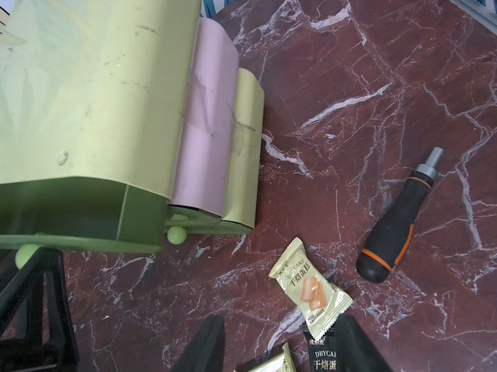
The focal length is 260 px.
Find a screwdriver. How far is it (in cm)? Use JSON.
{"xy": [388, 240], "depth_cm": 25.8}
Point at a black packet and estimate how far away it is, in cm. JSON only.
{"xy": [321, 349], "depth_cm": 26.6}
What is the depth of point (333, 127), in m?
0.354
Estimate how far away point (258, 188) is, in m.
0.367
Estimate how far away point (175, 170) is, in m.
0.221
